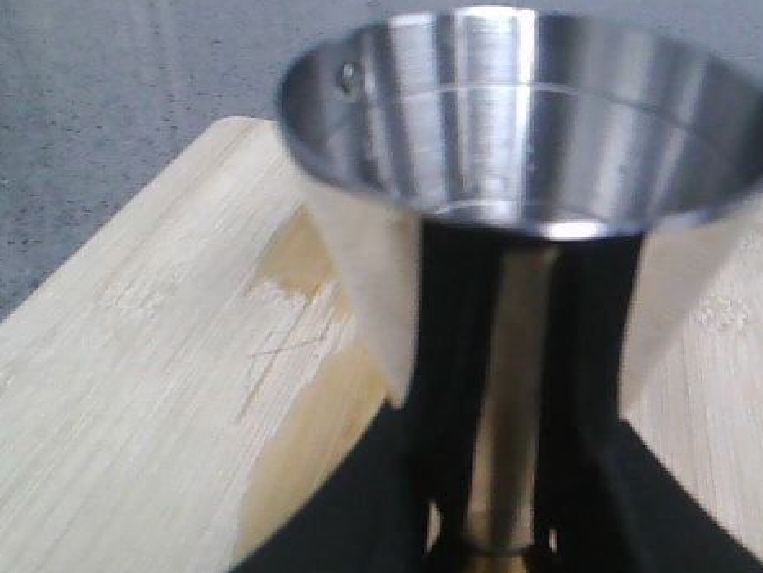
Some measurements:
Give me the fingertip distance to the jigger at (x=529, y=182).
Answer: 4 centimeters
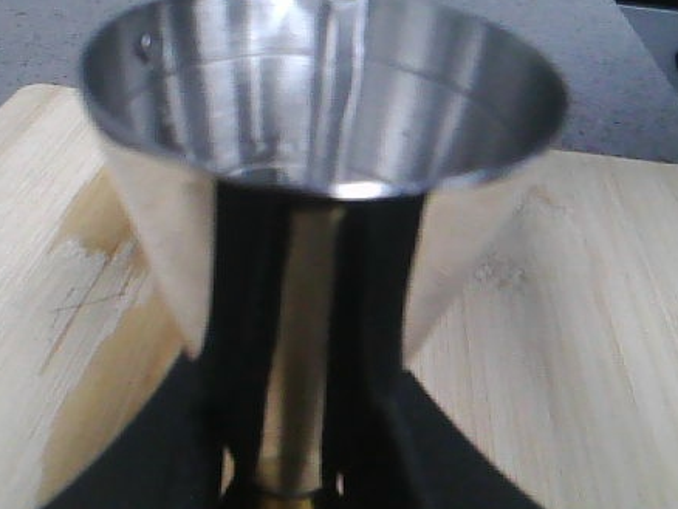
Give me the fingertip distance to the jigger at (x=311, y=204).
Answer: 7 centimeters
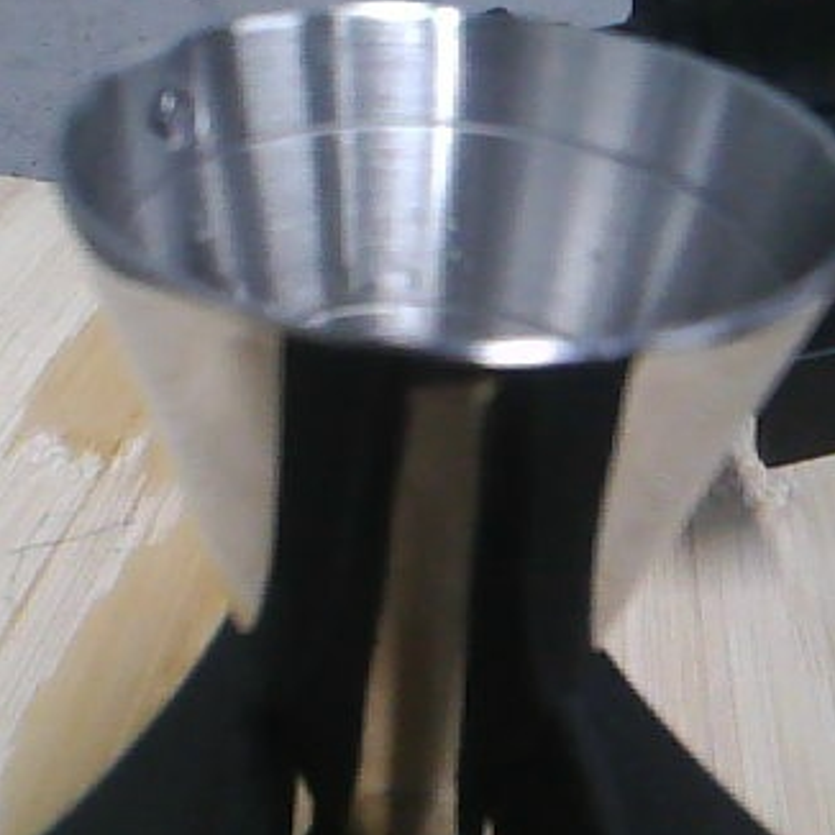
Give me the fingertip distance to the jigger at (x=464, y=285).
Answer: 4 centimeters
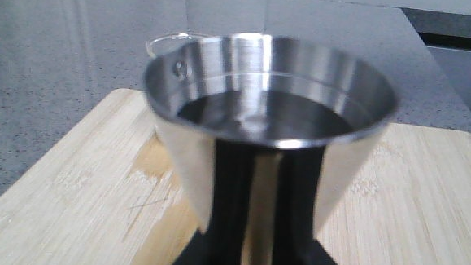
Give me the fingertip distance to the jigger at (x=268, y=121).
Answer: 4 centimeters
